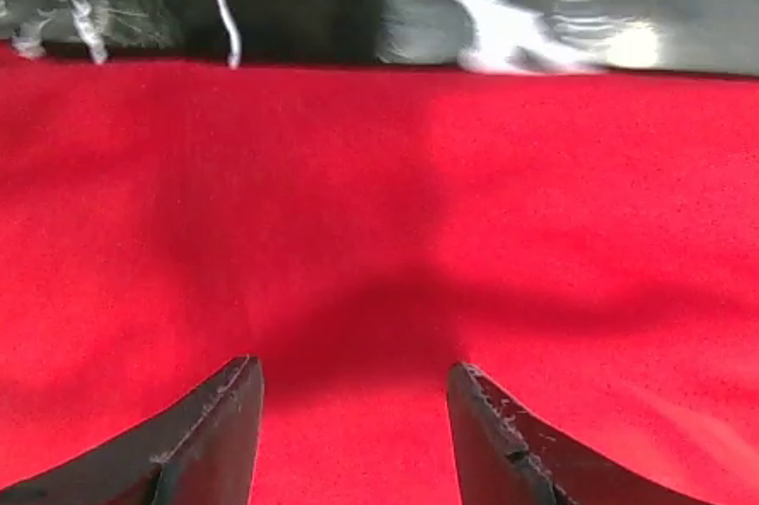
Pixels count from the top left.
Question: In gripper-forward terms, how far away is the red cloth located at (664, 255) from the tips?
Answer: About 0.03 m

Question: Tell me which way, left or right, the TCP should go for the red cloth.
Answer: Right

